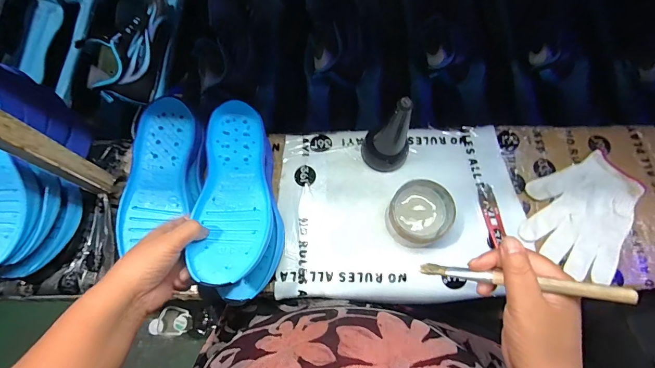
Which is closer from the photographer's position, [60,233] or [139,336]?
[60,233]

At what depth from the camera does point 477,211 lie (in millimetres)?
495

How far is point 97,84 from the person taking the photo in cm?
57.8

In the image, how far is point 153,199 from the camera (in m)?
0.465

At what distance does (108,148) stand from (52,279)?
200mm

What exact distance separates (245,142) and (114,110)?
0.314m

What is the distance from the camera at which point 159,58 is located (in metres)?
0.639

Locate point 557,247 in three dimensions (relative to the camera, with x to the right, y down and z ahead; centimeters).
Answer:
(32.4, 8.9, 48.1)

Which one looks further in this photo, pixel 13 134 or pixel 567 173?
pixel 567 173

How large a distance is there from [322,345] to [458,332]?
346mm

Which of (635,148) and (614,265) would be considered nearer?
(614,265)

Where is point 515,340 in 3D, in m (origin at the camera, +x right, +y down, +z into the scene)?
(0.147, 0.123, 0.268)

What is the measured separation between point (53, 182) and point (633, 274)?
2.621ft

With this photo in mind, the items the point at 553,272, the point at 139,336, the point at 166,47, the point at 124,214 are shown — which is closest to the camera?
the point at 553,272

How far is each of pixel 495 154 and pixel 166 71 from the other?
59.5cm

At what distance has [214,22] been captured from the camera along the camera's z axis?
2.125 feet

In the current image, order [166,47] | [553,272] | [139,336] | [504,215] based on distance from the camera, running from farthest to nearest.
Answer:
[139,336] → [166,47] → [504,215] → [553,272]

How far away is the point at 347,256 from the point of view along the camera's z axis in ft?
1.561

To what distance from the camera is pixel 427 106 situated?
1.981ft

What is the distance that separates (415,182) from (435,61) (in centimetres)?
25.5

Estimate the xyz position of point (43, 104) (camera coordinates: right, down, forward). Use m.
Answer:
(-0.378, -0.106, 0.455)

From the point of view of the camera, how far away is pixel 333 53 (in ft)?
1.946

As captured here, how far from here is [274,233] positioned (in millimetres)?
465
